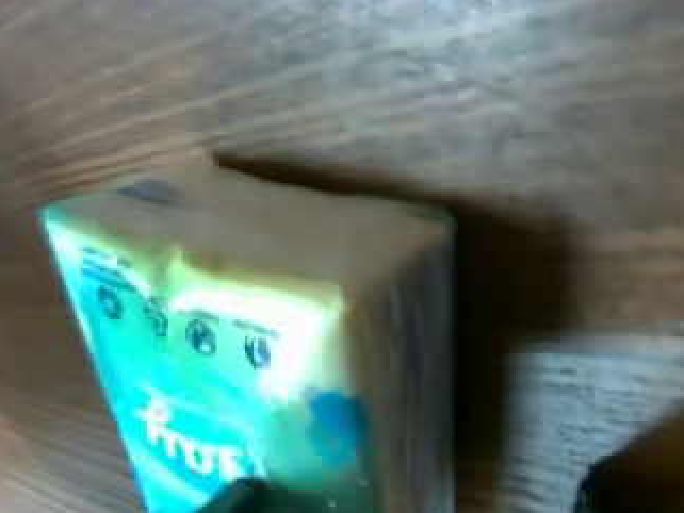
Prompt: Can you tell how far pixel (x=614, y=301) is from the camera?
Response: Pixel (x=614, y=301) sits about 7.6cm away.

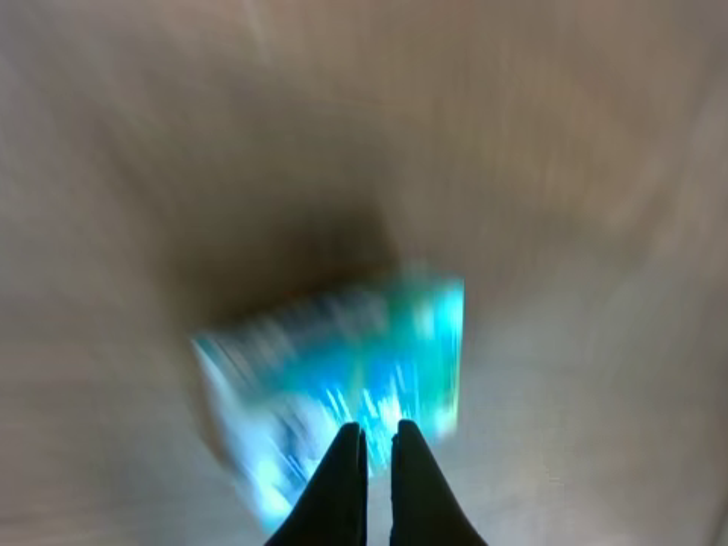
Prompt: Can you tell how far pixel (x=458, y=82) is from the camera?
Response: Pixel (x=458, y=82) sits about 16.1cm away.

